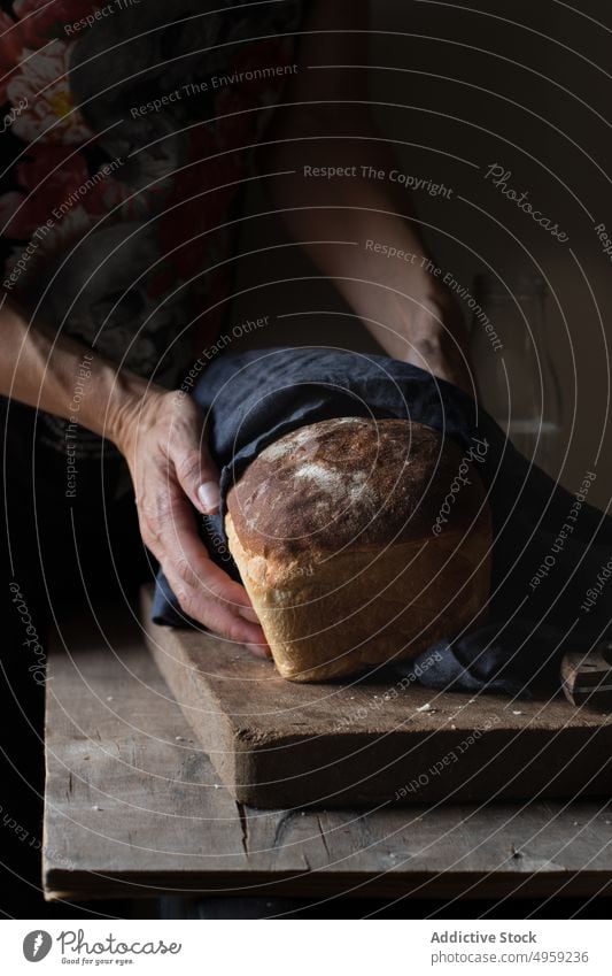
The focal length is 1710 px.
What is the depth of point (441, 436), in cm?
92.8
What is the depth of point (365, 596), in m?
0.893
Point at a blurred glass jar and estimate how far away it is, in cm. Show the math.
Location: (518, 364)
Endpoints: (493, 275), (545, 470)
Size in pixels = sqrt((545 - 493)^2 + (470 - 275)^2) = 202 px
Physical size ≈ 15.4 cm
Depth = focal length * physical size / size in pixels = 1710 * 15.4 / 202 = 130.4 cm
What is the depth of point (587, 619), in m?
0.930
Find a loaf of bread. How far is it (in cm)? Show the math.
Location: (358, 544)
Endpoints: (257, 613), (475, 466)
Size in pixels = sqrt((475 - 257)^2 + (613 - 466)^2) = 263 px
Physical size ≈ 13.8 cm
Depth = focal length * physical size / size in pixels = 1710 * 13.8 / 263 = 89.7 cm
